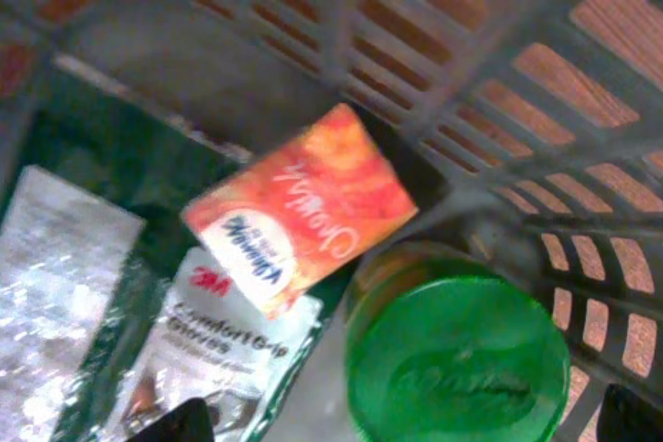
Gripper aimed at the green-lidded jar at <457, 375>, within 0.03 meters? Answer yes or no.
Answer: Yes
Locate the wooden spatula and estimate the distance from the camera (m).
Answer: Not visible
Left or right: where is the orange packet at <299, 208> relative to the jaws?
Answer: Left
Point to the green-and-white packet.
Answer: <222, 344>
